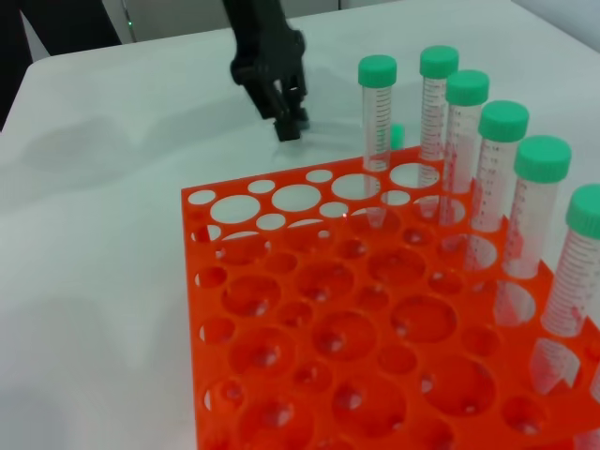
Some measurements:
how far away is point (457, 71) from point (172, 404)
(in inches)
9.1
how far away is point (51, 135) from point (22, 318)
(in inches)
9.3
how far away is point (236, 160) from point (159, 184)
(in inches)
2.6
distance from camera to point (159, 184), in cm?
46.4
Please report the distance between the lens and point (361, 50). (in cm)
64.6
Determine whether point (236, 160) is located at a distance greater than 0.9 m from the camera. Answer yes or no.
no
